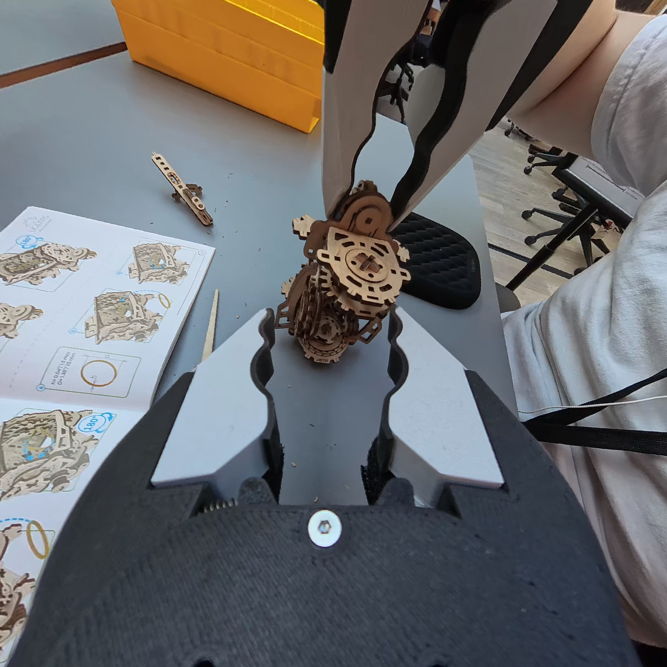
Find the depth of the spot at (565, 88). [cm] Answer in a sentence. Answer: It's roughly 27.3cm from the lens.
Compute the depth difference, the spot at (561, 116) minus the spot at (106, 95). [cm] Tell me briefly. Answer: About -4.9cm.
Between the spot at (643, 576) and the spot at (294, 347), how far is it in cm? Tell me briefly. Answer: Approximately 29.1cm.
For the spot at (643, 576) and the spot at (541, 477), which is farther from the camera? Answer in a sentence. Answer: The farther one is the spot at (643, 576).
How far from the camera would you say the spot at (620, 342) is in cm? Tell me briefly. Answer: Around 23.5cm.
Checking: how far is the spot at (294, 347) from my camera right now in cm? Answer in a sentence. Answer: The camera is 22.2cm from the spot at (294, 347).
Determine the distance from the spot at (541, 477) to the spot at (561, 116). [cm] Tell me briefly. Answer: ~38.6cm
